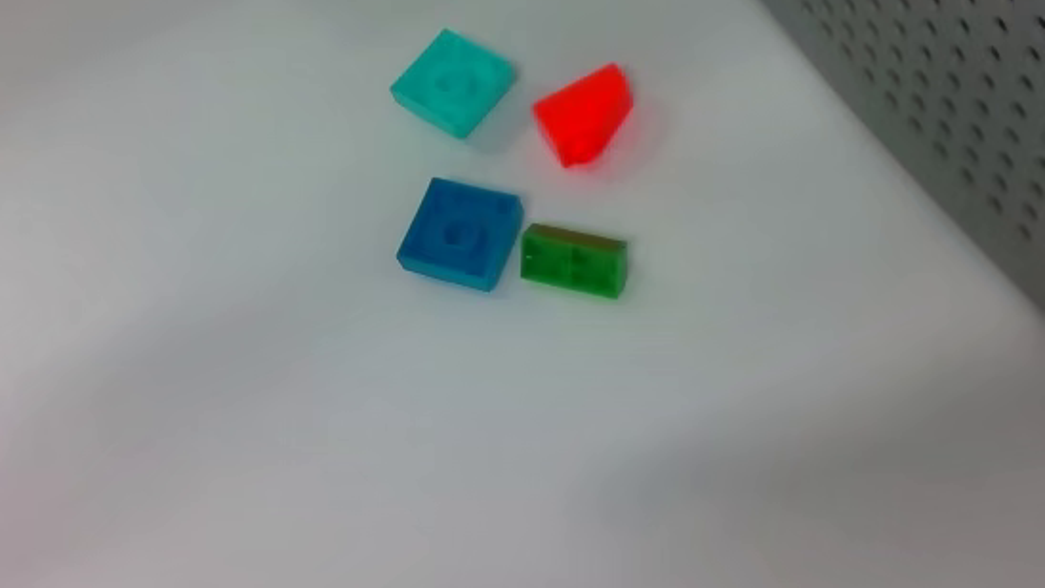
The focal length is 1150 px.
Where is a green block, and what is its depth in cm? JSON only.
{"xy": [571, 262], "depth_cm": 35.4}
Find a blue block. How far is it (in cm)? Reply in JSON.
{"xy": [458, 233], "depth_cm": 36.9}
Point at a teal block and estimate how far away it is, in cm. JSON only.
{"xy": [454, 84], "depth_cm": 40.4}
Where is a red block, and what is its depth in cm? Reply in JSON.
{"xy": [588, 115], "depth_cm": 37.6}
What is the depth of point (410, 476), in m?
0.339
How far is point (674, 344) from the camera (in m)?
0.340
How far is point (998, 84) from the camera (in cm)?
27.1
